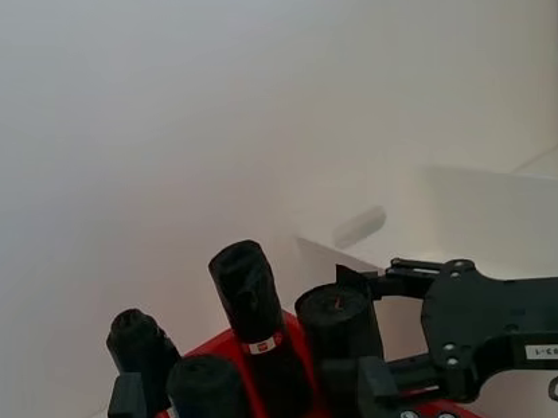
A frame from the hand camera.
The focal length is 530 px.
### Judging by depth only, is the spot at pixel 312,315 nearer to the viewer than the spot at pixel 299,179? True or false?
True.

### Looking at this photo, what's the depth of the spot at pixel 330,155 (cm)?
63.4

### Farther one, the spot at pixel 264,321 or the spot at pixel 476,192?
spot at pixel 476,192

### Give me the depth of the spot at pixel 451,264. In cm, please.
32.3

